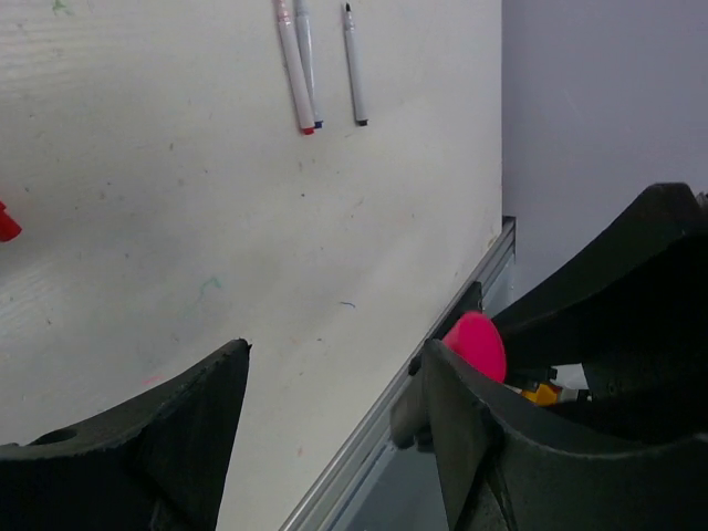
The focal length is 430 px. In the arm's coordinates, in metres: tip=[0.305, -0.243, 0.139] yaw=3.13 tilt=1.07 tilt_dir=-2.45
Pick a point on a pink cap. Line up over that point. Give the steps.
Pink cap: pixel (472, 337)
Going straight down, the gripper lands at: (135, 280)
Error right in the image ≈ 0.019 m
Error up in the image ≈ 0.004 m
Image right, in the arm's axes = (cos(yaw), sin(yaw)) = (cos(3.13), sin(3.13)) = (-1.000, 0.012)
Image up, in the arm's axes = (-sin(yaw), cos(yaw)) = (-0.012, -1.000)
Move = error right × image right + error up × image up = 0.019 × (-1.000, 0.012) + 0.004 × (-0.012, -1.000) = (-0.019, -0.004) m
Goal = tip + move = (0.305, -0.243) + (-0.019, -0.004) = (0.286, -0.247) m
Distance to move = √((-0.019)² + (-0.004)²) = 0.019 m
Already lined up (within 0.02 m)? 0.019 < 0.02, so yes
